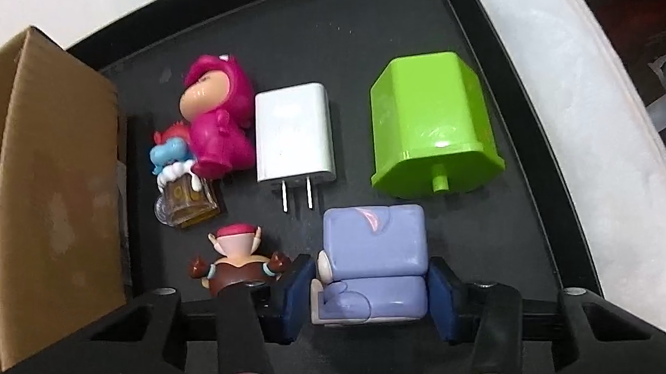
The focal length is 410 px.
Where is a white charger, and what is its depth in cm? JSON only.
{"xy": [294, 132], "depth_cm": 18.0}
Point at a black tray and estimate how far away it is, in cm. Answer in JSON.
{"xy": [462, 4], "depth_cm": 19.6}
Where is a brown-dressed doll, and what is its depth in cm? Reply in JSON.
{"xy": [237, 254], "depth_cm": 16.0}
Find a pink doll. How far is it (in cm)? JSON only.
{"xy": [215, 121], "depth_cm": 17.5}
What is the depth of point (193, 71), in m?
0.185
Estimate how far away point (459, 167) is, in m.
0.151
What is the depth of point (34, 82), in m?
0.132
